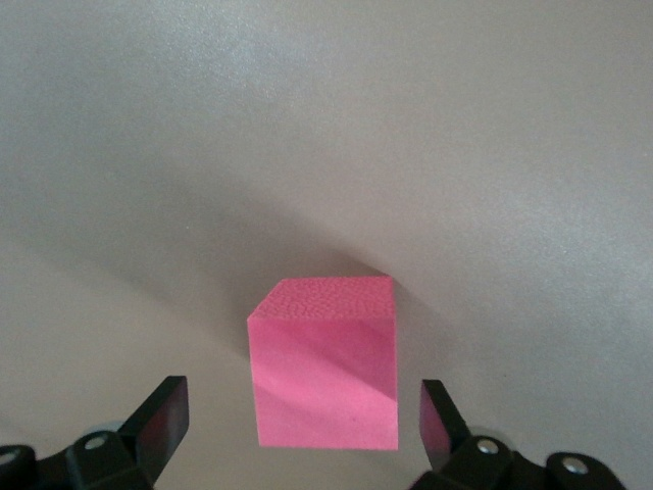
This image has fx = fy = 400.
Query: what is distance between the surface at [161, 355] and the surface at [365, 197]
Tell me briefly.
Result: Around 0.153 metres.
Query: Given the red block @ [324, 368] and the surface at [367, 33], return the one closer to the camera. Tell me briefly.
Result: The red block @ [324, 368] is nearer the lens.
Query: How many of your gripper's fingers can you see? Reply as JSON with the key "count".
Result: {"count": 2}
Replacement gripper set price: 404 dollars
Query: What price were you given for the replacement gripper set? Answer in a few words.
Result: 404 dollars
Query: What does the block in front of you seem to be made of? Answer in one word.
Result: Foam
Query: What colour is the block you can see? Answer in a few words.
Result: Bright pink
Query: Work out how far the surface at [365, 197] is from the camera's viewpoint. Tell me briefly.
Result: Close to 0.204 metres.
